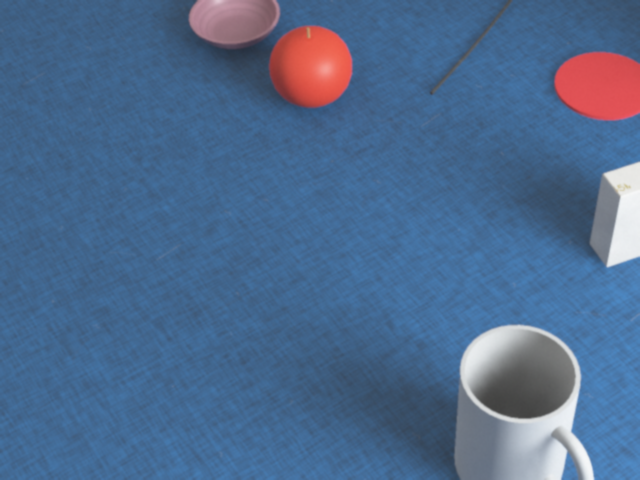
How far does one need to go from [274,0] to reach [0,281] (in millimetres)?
407

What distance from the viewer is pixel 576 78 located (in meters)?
1.142

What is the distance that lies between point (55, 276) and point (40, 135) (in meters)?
0.179

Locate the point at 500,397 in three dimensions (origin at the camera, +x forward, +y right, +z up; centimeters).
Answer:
(88.1, 13.2, -11.5)

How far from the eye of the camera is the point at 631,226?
96.3 cm

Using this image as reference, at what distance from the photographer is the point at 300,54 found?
1089 millimetres

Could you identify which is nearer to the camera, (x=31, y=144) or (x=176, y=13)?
(x=31, y=144)

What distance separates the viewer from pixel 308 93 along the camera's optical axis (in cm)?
109.8

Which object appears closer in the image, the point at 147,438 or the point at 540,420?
the point at 540,420

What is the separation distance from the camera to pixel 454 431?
89.6cm

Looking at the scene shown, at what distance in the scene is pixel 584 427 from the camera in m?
0.893

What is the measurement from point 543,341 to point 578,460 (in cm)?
8.7

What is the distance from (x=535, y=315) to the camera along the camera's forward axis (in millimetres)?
964

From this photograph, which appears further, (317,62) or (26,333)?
(317,62)

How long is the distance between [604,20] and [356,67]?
25.6 centimetres

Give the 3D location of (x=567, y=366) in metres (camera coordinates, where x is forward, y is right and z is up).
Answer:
(0.811, 0.167, -0.085)

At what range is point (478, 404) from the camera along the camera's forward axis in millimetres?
780
